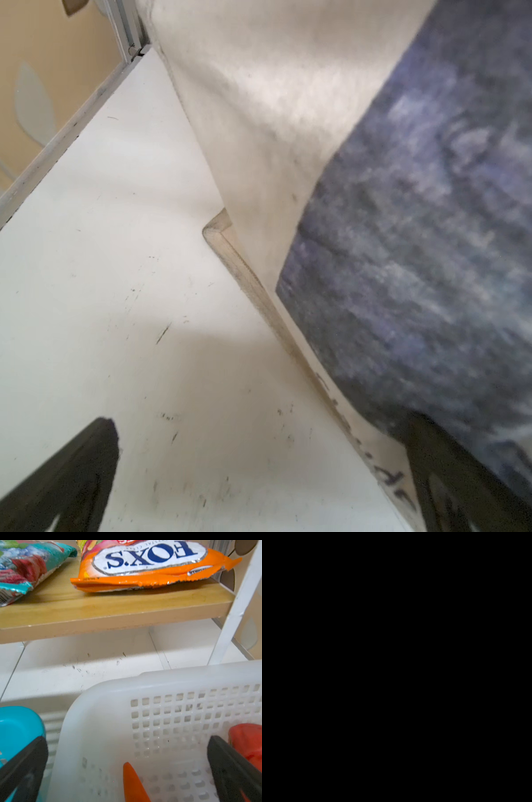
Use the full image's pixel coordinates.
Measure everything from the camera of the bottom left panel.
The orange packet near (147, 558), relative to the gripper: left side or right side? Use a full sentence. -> To center on the orange packet near (147, 558), the arm must translate right.
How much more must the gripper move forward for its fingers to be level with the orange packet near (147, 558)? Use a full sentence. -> Along where the gripper points, the separation between its tips and the orange packet near (147, 558) is 0.092 m.
